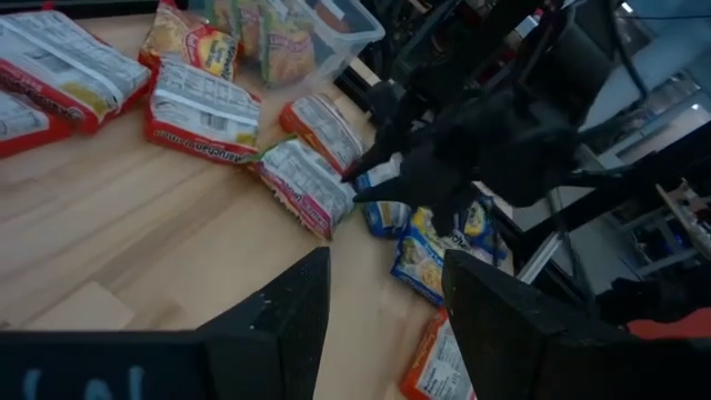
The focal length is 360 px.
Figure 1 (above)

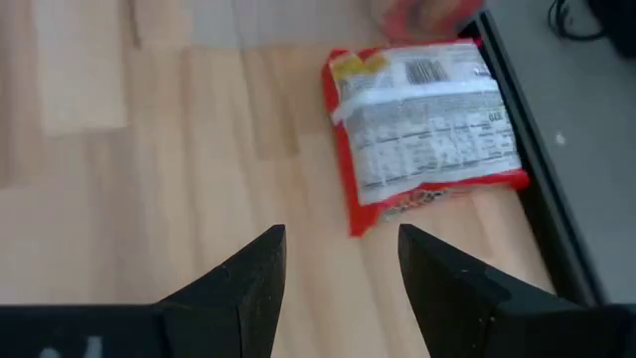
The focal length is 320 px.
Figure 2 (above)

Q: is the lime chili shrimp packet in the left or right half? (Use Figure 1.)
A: left
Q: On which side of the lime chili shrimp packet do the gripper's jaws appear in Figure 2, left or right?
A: left
